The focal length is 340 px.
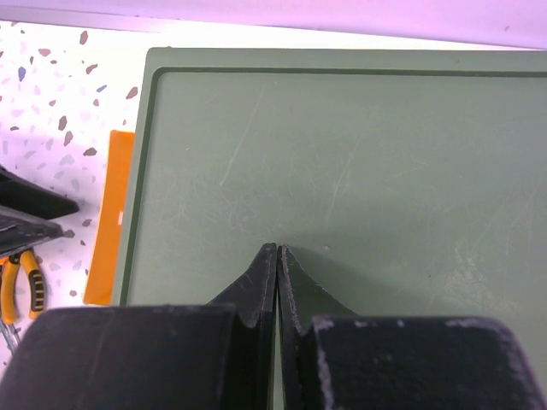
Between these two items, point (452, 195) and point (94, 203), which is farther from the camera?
point (94, 203)

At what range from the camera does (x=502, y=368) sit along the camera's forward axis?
30mm

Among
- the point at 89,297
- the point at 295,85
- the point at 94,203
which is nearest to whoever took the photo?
the point at 295,85

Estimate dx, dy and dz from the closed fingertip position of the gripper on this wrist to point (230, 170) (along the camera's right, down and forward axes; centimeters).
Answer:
(-2.2, -3.6, 0.7)

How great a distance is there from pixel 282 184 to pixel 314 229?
25 millimetres

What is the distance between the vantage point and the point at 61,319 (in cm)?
3.3

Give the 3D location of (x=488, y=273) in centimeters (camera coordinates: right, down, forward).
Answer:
(8.3, 2.5, 13.2)

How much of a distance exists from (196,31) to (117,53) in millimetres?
110

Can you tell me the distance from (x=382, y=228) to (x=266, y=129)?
0.068 m

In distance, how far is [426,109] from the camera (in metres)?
0.144

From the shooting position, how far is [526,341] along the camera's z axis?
128 mm

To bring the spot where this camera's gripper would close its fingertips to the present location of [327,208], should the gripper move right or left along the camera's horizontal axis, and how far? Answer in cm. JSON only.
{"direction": "right", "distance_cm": 2.2}

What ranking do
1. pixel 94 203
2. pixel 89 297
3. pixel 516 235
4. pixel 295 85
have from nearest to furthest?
1. pixel 516 235
2. pixel 295 85
3. pixel 89 297
4. pixel 94 203

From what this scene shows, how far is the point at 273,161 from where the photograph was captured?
153 millimetres

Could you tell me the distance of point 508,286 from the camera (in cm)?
13.1

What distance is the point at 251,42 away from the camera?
40.3 centimetres

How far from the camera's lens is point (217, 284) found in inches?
5.96

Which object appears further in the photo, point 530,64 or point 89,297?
point 89,297

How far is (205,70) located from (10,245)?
28.0 cm

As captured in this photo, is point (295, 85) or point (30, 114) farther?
point (30, 114)

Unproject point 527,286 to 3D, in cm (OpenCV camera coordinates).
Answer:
(9.7, 3.0, 13.0)

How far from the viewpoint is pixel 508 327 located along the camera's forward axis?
130 mm

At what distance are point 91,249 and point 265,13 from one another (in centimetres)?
35.6

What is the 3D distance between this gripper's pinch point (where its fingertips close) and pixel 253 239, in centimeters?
1.2

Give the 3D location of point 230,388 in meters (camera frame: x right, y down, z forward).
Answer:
(-0.006, 0.021, 0.040)

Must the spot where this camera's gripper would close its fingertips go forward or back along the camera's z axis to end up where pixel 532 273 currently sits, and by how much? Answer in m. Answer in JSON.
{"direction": "back", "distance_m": 0.019}
